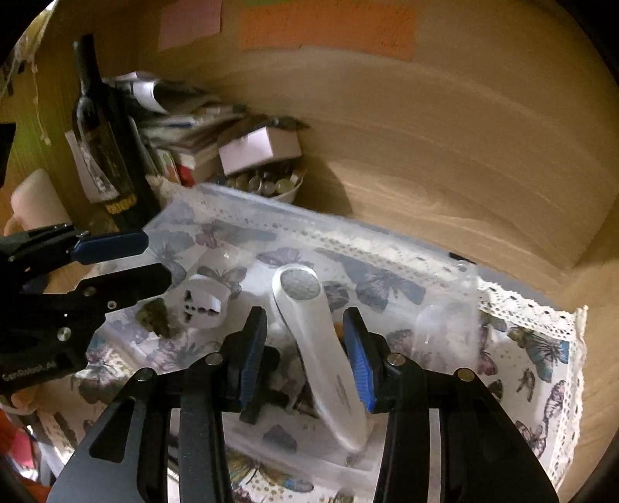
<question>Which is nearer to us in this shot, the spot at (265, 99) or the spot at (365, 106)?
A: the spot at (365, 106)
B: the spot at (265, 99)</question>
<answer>A</answer>
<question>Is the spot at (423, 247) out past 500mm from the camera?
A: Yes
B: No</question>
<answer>B</answer>
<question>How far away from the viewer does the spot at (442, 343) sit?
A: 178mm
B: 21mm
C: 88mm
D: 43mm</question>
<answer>A</answer>
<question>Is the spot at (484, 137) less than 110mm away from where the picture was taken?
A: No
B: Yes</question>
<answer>A</answer>
